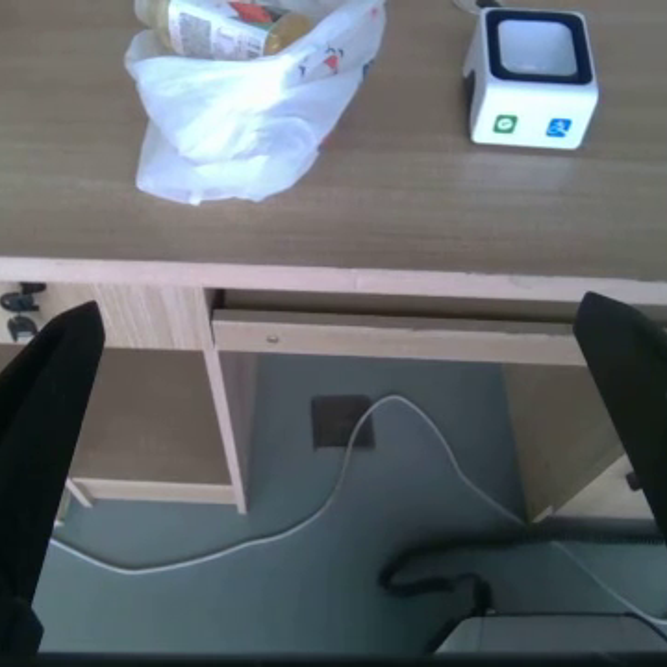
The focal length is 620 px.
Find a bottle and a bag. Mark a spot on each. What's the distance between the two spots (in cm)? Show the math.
Bottle: pixel (262, 36), depth: about 51.7 cm
Bag: pixel (245, 117), depth: about 39.8 cm
Gap in the image plane: about 11.4 cm
Depth gap = 51.7 - 39.8 = 11.9 cm
Total distance = sqrt(gap in the image plane^2 + depth gap^2) = sqrt(11.4^2 + 11.9^2) = 16.5 cm
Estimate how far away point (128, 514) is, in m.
1.048
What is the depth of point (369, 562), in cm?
99.9
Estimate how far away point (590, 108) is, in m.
0.488
